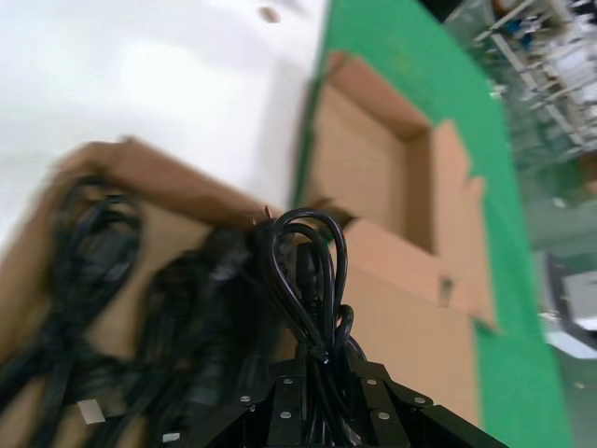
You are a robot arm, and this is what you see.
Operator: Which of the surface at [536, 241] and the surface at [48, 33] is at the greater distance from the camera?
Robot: surface at [536, 241]
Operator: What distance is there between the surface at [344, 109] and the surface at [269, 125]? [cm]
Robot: 14.5
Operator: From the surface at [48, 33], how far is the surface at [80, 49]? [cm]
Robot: 2.5
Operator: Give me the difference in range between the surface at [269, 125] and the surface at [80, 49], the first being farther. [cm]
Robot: 11.1
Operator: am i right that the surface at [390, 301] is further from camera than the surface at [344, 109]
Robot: No
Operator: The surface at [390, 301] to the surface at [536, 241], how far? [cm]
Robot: 325.5
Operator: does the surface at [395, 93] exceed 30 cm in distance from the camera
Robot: Yes
